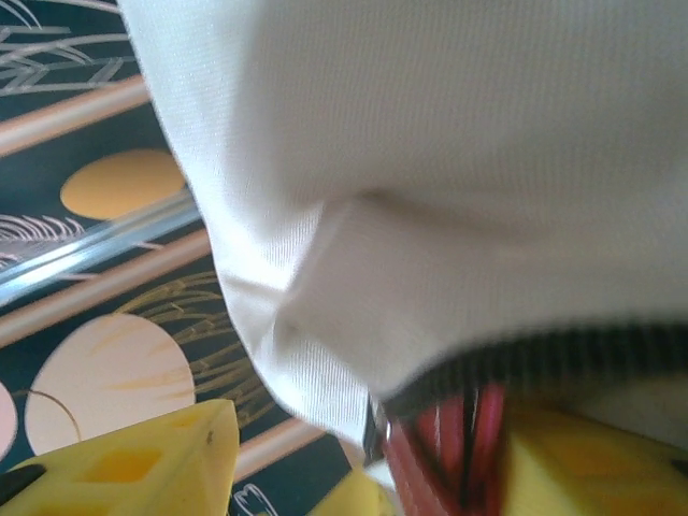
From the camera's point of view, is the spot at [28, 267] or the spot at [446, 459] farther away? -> That would be the spot at [28, 267].
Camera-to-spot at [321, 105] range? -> Somewhere near 8.0 cm.
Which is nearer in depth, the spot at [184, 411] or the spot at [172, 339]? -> The spot at [184, 411] is closer to the camera.
